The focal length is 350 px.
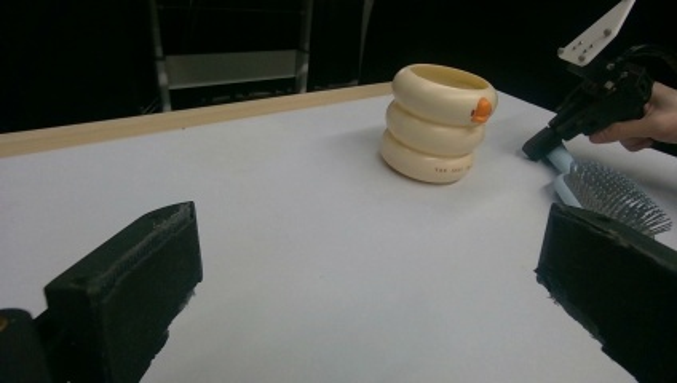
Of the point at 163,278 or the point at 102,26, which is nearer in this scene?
the point at 163,278

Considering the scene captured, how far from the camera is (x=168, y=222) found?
7.1cm

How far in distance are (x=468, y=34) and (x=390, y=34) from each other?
391 mm

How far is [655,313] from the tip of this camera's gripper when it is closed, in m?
0.070

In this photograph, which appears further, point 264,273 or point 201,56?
point 201,56

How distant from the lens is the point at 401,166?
35.1cm

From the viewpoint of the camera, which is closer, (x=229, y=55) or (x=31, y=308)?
(x=31, y=308)

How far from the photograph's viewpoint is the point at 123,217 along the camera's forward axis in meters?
0.248

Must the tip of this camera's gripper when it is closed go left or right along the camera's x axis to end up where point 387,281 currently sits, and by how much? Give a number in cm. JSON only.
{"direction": "right", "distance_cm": 2.4}

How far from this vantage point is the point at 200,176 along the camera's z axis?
1.002 ft

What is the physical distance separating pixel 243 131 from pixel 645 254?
0.374m

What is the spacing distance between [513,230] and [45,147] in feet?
1.447

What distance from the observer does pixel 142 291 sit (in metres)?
0.062

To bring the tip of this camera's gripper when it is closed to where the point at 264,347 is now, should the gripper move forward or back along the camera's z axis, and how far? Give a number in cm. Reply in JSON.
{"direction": "forward", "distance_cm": 7.2}

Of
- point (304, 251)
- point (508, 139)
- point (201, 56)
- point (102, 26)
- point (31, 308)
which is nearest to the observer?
point (31, 308)

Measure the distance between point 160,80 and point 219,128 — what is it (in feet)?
4.272

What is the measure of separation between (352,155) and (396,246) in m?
0.143

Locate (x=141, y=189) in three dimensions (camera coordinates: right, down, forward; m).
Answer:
(-0.158, -0.001, 0.278)

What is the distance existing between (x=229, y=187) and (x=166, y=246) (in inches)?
9.35

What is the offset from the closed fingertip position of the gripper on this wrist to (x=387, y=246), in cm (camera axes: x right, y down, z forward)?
(2.8, 3.6, 15.4)

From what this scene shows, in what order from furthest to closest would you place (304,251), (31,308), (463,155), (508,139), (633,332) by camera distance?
(508,139) → (463,155) → (304,251) → (31,308) → (633,332)

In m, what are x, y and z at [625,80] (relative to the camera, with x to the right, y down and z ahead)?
(0.301, -0.115, 0.358)

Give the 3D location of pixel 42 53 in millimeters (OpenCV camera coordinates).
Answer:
(-947, -442, 1103)

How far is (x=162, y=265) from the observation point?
0.067 meters

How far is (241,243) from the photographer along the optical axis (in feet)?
0.805

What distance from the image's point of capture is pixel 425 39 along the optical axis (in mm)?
1480

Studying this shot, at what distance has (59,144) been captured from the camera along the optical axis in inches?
13.14
